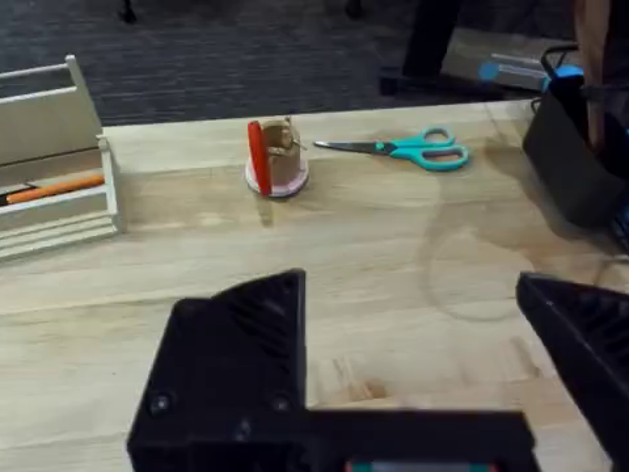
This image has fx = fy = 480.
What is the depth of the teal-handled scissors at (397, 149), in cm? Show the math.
True span ≈ 17.4 cm
Edges: (340, 149), (468, 149)
Span in pixels = 468 - 340 = 128 px
Distance = focal length × true span / span in pixels = 480 × 17.4 / 128 = 65.2 cm
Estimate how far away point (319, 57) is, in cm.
210.8
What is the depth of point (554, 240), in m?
0.586
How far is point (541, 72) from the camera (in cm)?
195.3
